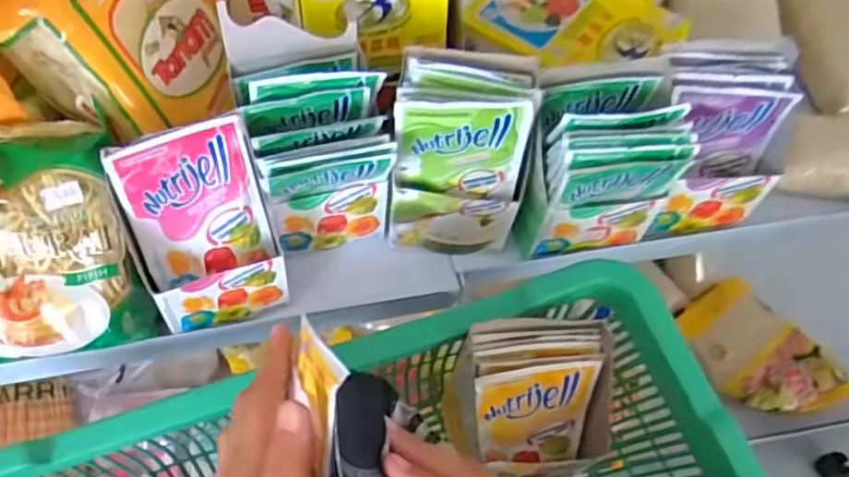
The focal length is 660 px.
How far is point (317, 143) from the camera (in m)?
0.382
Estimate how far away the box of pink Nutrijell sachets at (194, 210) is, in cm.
39.8
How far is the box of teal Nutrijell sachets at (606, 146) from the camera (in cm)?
43.8
